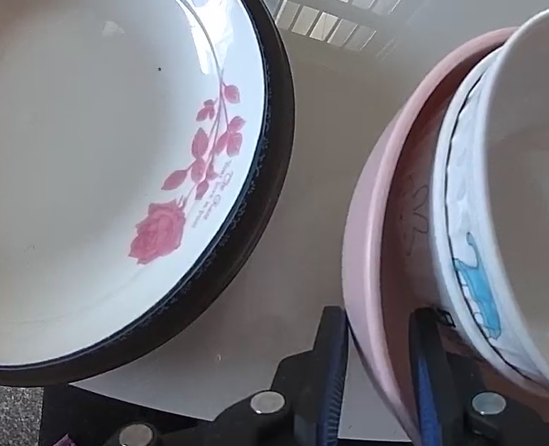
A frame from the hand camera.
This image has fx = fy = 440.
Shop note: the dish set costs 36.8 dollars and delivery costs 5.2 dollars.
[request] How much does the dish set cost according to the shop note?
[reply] The dish set costs 36.8 dollars.
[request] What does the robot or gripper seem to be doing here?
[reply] Gripping or handling dishes
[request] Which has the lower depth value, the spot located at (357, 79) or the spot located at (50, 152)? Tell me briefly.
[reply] The spot located at (50, 152) is closer.
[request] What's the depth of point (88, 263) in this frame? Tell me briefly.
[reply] Roughly 142mm from the viewpoint.
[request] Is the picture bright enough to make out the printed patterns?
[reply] Yes, it's well lit
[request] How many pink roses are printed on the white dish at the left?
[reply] There is one pink rose visible on it.
